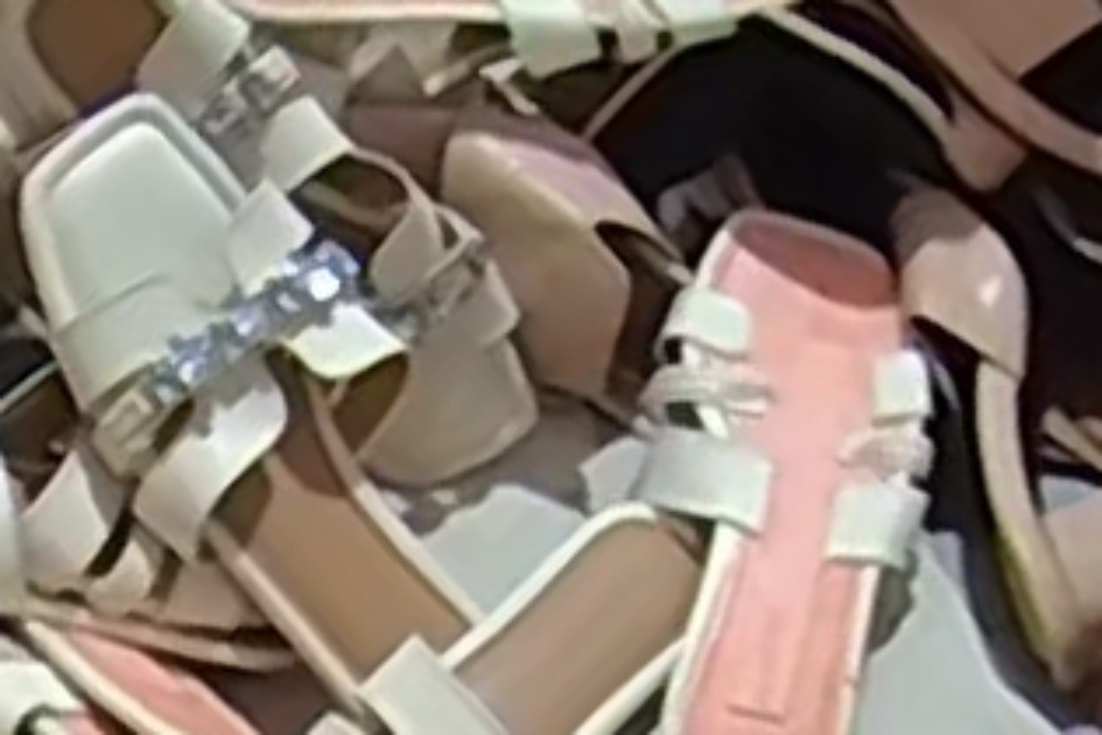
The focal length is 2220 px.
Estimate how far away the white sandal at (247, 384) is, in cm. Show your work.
Endpoints: (68, 131), (395, 656)
True span ≈ 20.0 cm
Span in the image = sqrt((395 - 68)^2 + (656 - 131)^2) = 619 px
Depth = focal length * true span / span in the image = 2220 * 20.0 / 619 = 71.7 cm
